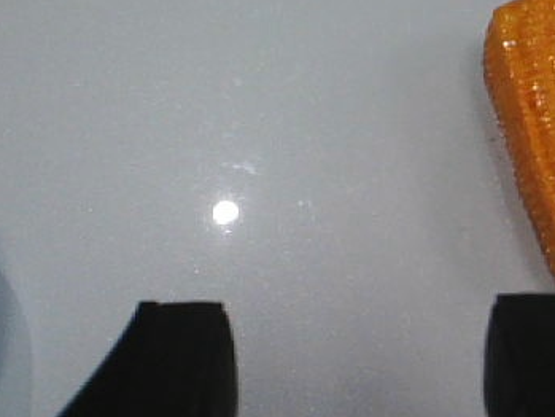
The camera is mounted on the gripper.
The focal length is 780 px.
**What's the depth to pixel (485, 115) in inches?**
roughly 12.8 inches

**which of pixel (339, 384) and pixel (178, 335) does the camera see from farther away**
pixel (339, 384)

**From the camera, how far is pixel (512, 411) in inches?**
roughly 3.9 inches

